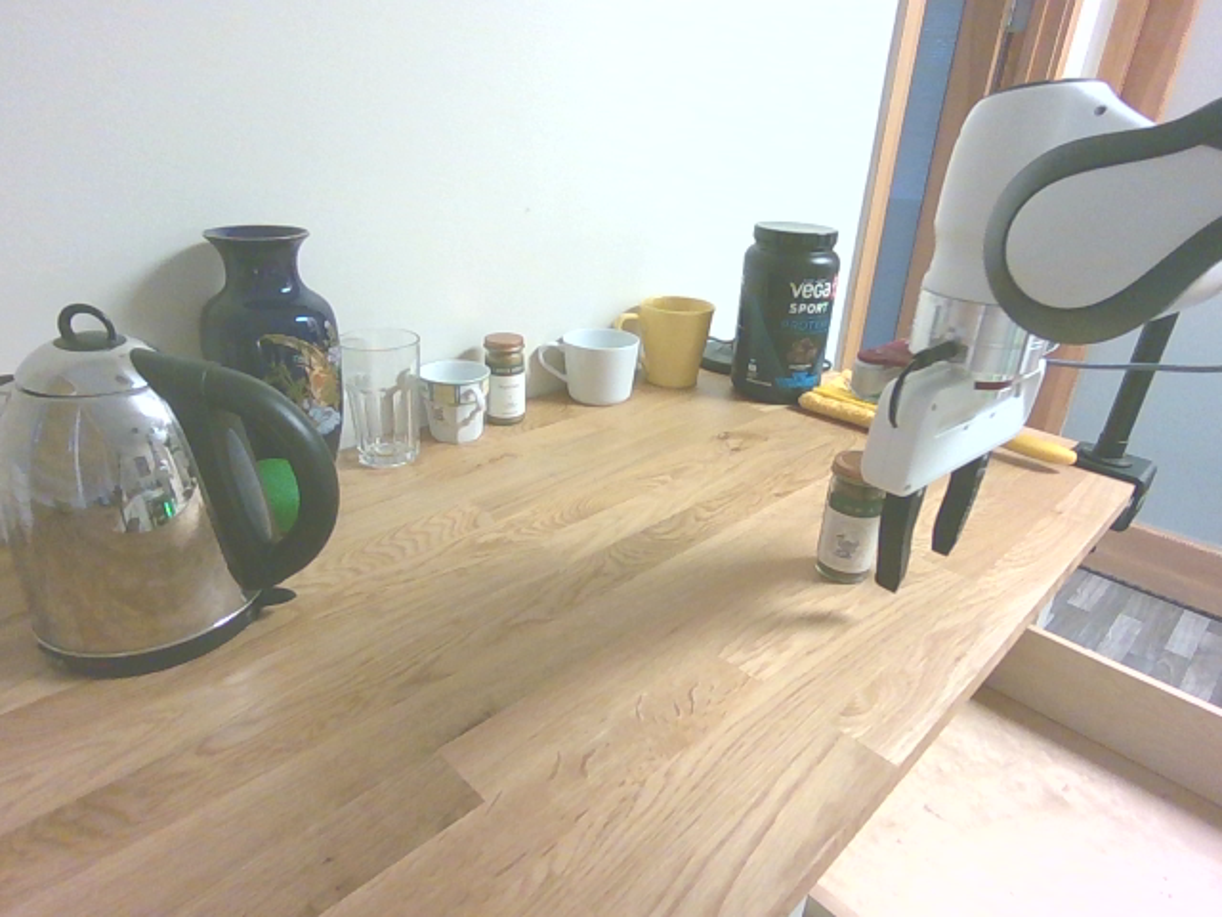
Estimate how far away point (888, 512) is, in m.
0.549
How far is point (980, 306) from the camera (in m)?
0.480
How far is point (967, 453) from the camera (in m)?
0.543
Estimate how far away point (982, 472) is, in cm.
59.8
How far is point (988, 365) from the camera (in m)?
0.492
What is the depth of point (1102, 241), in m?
0.344
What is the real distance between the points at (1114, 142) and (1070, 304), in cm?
7.4
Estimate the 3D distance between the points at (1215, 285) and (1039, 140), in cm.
12.6
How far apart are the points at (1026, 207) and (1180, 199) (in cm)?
6.2
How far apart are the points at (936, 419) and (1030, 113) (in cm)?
18.7
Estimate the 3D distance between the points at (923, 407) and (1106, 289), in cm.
13.5
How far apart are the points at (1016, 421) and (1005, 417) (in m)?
0.027
